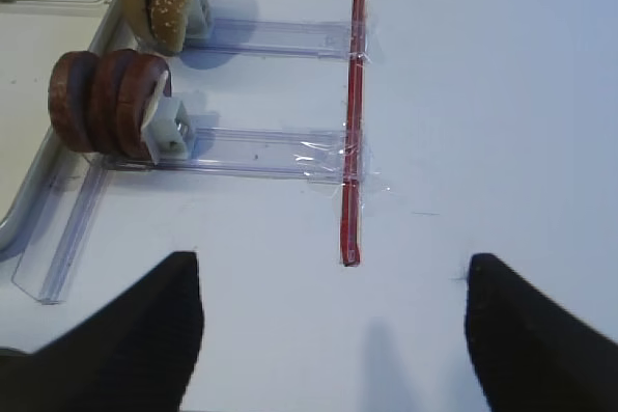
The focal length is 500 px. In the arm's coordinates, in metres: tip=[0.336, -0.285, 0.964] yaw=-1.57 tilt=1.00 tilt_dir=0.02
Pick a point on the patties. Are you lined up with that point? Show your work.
Patties: pixel (105, 101)
Spot straight below the gripper: (339, 407)
Gap right in the picture ≈ -0.128 m
Gap up in the picture ≈ 0.143 m
Picture right, in the arm's axes = (cos(yaw), sin(yaw)) = (cos(-1.57), sin(-1.57)) = (0.001, -1.000)
Picture up, in the arm's axes = (-sin(yaw), cos(yaw)) = (1.000, 0.001)
Move = gap right × picture right + gap up × picture up = -0.128 × (0.001, -1.000) + 0.143 × (1.000, 0.001) = (0.143, 0.128) m
New position = tip + move = (0.336, -0.285) + (0.143, 0.128) = (0.479, -0.157) m
Distance to move = √(0.143² + 0.128²) = 0.192 m
Lined up (within 0.02 m)? 0.192 ≥ 0.02, so no
